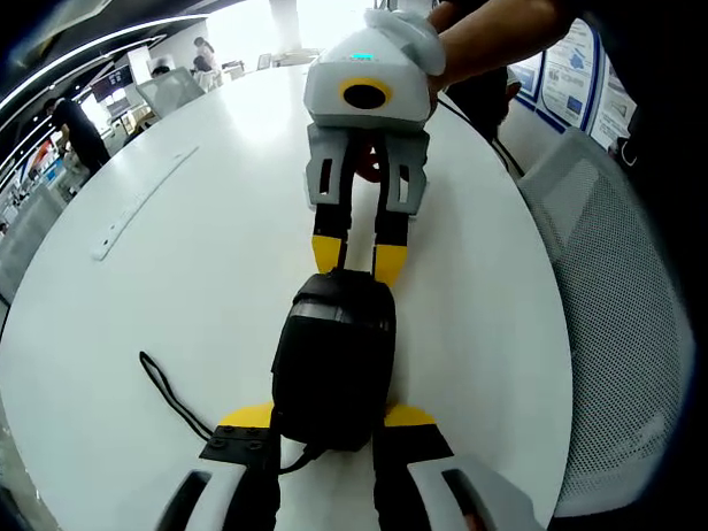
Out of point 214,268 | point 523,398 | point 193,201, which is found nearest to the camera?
point 523,398

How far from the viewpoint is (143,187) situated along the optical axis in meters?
0.306

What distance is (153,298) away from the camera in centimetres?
17.8

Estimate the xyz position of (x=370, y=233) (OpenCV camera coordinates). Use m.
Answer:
(0.016, -0.030, 0.227)

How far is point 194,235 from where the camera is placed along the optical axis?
0.226 meters

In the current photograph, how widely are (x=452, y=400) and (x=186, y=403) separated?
0.193 metres

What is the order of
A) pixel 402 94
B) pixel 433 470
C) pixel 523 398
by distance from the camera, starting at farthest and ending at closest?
pixel 523 398 → pixel 402 94 → pixel 433 470

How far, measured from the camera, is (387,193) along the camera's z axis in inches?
6.42

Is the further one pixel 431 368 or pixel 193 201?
pixel 193 201

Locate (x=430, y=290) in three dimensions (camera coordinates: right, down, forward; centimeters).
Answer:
(6.2, 1.9, 19.2)

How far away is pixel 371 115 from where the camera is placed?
130 mm

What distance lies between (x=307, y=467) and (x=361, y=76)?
23.5 cm

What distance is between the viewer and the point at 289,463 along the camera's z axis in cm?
11.2

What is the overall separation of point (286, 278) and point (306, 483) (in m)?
0.156

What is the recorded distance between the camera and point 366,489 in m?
0.104

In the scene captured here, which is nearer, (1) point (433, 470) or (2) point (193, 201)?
(1) point (433, 470)

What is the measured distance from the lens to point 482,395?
14.1 cm

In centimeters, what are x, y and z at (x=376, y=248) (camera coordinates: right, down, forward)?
(1.5, -1.1, 16.5)

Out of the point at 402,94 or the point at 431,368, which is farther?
the point at 431,368

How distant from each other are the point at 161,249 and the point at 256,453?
0.257 meters

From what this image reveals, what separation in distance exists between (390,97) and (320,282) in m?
0.113

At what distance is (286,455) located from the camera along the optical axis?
0.380ft

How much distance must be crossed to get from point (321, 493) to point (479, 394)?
128 mm
